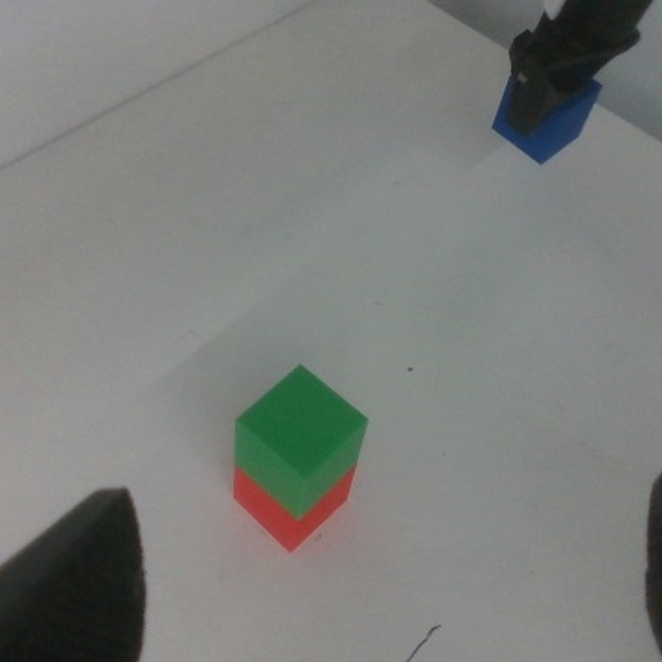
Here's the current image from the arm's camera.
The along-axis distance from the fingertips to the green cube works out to 27 centimeters.
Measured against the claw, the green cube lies left.
